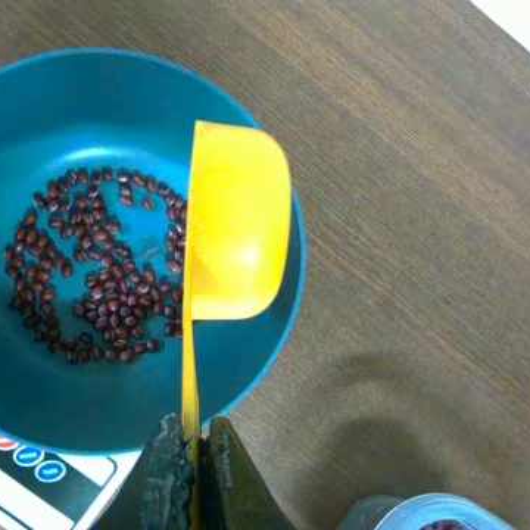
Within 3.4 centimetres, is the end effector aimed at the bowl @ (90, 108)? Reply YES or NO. NO
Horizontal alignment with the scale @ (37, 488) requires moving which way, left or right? left
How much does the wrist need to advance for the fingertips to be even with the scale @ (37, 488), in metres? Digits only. 0.109
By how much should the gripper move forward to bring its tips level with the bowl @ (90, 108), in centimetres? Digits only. 17.0
